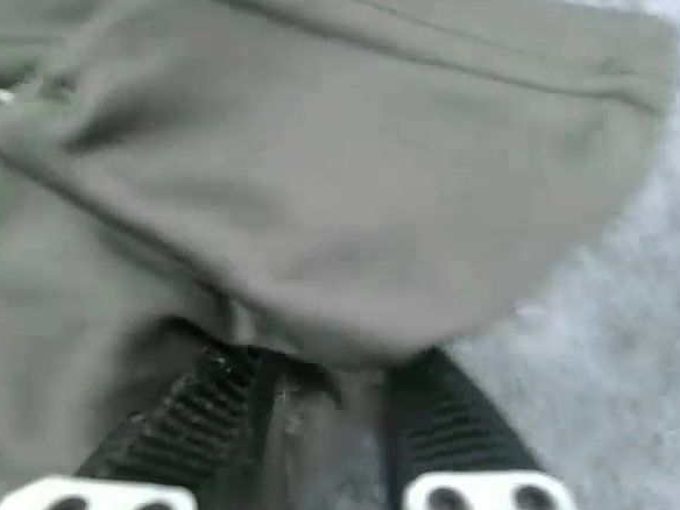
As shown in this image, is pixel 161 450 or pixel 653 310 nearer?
pixel 161 450

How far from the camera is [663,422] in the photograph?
0.480 ft

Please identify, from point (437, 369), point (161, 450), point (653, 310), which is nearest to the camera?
point (161, 450)

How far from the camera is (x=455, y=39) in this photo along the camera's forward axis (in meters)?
0.144

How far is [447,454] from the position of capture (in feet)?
0.303

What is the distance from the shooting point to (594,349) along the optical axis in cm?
14.4

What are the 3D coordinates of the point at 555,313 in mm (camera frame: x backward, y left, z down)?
(-143, -58, 16)

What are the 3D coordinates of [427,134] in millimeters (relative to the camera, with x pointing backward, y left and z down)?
(-145, -24, -33)

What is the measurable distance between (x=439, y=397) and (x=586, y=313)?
0.196 ft

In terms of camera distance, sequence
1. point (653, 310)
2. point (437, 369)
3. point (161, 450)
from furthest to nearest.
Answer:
1. point (653, 310)
2. point (437, 369)
3. point (161, 450)

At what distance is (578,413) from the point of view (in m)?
0.145

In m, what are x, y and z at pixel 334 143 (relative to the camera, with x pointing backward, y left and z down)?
(-0.145, 0.001, -0.031)

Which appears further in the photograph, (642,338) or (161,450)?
(642,338)

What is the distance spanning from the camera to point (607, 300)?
0.143 meters

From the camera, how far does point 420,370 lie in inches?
4.61

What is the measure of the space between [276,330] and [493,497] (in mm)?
69

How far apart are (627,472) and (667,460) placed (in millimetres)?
12

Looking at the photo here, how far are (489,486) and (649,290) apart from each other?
88mm

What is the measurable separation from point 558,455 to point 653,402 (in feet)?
0.098

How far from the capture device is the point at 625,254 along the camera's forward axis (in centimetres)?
14.2

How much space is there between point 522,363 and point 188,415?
8.9 cm

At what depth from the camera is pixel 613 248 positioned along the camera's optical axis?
143mm
